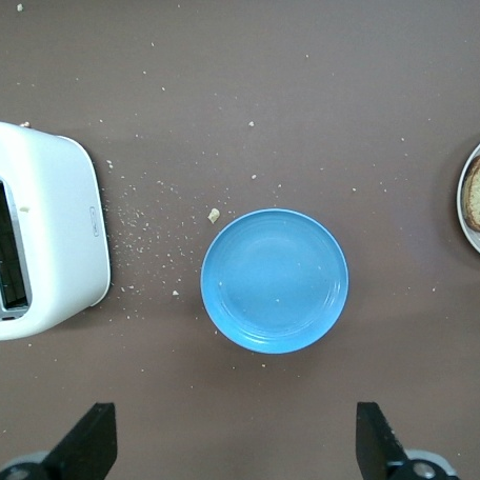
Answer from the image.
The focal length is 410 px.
1. Toward the toaster: must the blue plate located at 275,276 shift left or right in the frame?
left
2. Which vertical direction in the frame moves the gripper away from the toaster?
down
3. Does the toaster need to move down or up in the image so that it reaches the blue plate located at 275,276?
down
